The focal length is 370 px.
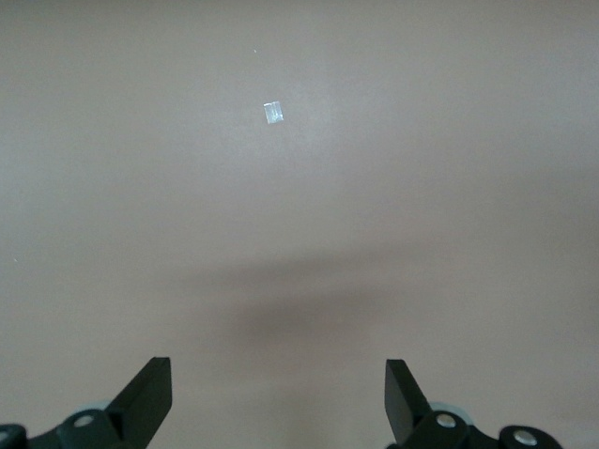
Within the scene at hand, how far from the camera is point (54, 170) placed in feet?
1.87

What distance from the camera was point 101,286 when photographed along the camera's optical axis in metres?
0.59

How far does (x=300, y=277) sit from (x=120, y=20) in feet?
1.56

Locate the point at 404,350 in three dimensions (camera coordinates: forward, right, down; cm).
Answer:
(61.4, 17.8, 21.5)

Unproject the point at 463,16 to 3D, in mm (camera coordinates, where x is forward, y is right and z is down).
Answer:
(544, 247, -313)

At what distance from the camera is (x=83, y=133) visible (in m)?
0.56

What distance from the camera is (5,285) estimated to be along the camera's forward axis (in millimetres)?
592

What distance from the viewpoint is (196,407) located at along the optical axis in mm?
624

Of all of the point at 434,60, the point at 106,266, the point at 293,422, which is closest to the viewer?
the point at 434,60

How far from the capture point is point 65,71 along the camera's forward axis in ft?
1.80

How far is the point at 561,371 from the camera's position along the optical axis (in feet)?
2.04

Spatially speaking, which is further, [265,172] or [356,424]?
[356,424]

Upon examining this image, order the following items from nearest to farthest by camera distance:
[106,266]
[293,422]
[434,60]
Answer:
[434,60] < [106,266] < [293,422]

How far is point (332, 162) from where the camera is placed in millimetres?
572

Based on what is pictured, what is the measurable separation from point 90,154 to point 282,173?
300 mm

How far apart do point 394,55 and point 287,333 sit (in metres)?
0.47

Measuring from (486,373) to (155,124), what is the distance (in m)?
0.69

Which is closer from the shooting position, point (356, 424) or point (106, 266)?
point (106, 266)

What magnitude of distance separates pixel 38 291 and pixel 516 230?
79.2cm

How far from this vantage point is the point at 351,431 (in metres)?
0.63

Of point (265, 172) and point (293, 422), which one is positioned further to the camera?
point (293, 422)

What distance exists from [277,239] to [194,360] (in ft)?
0.83

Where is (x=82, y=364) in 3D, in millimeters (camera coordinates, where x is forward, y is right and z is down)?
(612, -369, 238)
